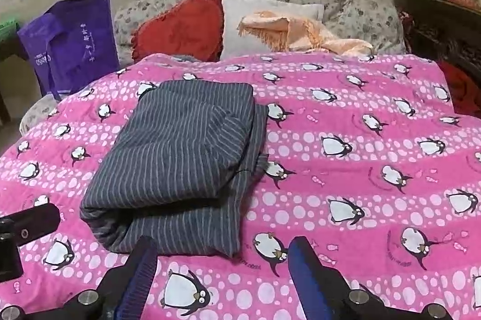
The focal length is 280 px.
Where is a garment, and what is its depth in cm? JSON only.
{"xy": [174, 180], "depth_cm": 30.0}
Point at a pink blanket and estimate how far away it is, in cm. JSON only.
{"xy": [405, 194], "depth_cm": 35.0}
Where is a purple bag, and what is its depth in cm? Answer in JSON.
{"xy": [68, 43], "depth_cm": 77.1}
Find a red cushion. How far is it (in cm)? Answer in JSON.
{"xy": [191, 29], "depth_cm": 101.8}
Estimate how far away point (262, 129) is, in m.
0.467
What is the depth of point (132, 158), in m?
0.349
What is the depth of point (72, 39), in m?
0.772
